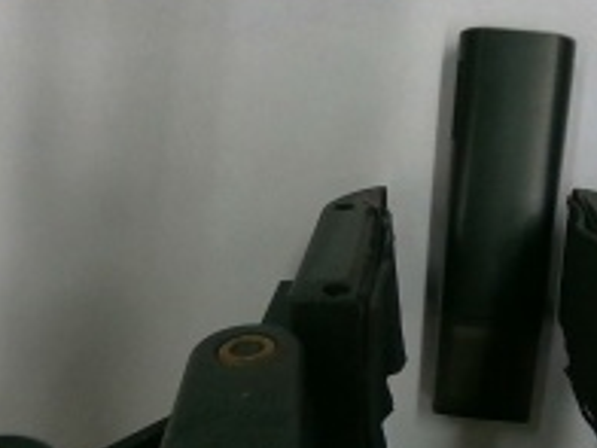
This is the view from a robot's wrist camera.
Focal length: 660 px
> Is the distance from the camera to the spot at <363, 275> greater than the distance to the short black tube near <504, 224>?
No.
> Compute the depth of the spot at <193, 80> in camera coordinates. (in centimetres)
Roughly 11.8 cm.
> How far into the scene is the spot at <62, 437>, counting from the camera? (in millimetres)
Roughly 124 mm.
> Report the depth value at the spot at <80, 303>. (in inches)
Roughly 4.8 in.
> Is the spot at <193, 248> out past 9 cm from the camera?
Yes.
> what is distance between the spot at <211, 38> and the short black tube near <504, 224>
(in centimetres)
Roughly 5.9 cm.
